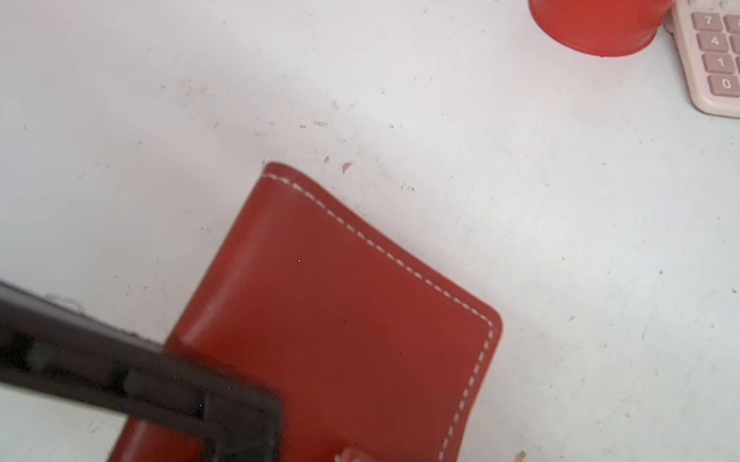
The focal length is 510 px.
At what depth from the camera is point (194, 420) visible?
0.084 metres

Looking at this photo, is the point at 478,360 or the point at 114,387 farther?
the point at 478,360

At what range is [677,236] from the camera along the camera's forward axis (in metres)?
0.289

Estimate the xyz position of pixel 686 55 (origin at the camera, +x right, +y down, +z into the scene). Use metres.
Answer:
(0.206, -0.109, 0.345)

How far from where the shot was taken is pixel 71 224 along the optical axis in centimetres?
26.3

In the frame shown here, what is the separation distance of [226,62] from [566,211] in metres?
0.229

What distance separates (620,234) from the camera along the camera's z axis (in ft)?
0.941

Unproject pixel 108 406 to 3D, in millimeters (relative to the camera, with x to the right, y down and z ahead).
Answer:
(-38, 24, 73)

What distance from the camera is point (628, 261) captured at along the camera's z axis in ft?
0.915

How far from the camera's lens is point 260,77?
32.8 centimetres

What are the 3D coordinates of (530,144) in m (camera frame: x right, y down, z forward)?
(0.096, -0.050, 0.316)

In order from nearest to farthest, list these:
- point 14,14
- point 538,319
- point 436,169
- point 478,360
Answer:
point 478,360 → point 538,319 → point 436,169 → point 14,14

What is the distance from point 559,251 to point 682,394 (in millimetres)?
81

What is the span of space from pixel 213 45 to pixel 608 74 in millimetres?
269

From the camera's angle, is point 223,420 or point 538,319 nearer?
point 223,420

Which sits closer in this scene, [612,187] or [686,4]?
[612,187]

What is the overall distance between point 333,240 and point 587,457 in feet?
0.580

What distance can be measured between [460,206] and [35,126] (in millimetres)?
255

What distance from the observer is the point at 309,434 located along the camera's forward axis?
0.103 meters

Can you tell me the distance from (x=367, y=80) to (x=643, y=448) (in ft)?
0.787

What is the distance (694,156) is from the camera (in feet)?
1.052

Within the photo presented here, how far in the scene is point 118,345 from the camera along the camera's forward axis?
0.242ft

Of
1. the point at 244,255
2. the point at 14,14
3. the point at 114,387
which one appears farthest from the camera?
the point at 14,14
